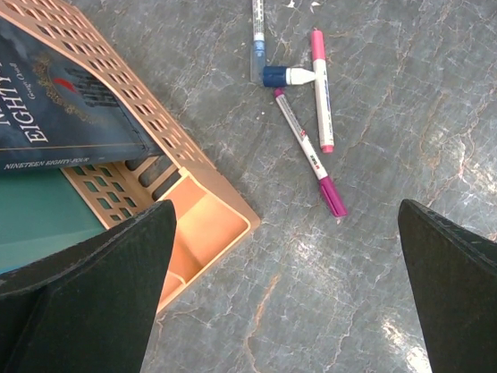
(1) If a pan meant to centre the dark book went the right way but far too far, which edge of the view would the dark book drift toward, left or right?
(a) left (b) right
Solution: (b)
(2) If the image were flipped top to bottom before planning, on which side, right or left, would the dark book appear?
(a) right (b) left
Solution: (b)
